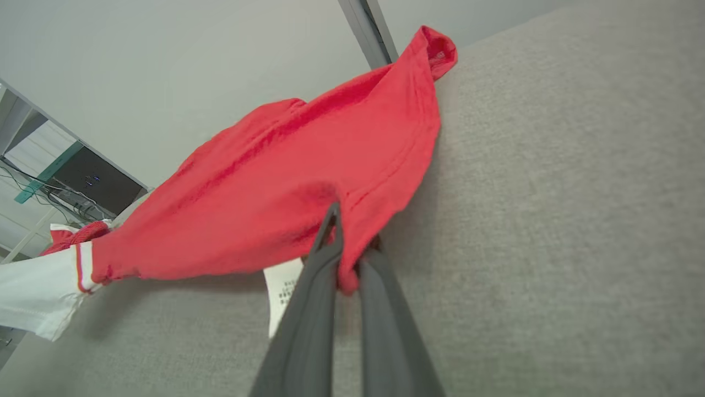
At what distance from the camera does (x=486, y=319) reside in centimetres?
10.8

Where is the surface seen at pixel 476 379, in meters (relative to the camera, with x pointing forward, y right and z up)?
(0.098, 0.048, -0.069)

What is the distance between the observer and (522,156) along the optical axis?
14.7 centimetres

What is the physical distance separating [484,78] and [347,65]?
16.71 inches

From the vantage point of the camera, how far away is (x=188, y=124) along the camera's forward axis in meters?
0.761

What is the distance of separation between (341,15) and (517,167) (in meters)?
0.502

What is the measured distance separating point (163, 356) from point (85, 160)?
7.387 feet

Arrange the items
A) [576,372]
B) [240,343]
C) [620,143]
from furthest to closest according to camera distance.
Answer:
[240,343]
[620,143]
[576,372]

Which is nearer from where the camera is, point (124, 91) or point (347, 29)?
point (347, 29)

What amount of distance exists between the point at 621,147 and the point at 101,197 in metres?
2.422

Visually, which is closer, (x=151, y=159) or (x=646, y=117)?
(x=646, y=117)

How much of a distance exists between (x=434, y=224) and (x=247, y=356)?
13.0cm

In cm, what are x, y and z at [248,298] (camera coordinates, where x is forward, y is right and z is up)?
(17.9, -6.9, -6.9)

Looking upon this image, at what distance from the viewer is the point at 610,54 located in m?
0.166

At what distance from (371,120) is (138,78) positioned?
74.1 centimetres

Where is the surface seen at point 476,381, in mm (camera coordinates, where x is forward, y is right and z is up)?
(98, 47, -70)

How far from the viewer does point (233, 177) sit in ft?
0.868

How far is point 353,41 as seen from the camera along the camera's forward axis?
0.540 m

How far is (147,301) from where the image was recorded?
0.242 meters

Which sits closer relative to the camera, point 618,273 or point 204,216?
point 618,273

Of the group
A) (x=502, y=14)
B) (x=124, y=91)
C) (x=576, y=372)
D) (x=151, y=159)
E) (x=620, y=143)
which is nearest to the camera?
(x=576, y=372)

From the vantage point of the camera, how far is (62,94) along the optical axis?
73.1 centimetres

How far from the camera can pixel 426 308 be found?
122mm
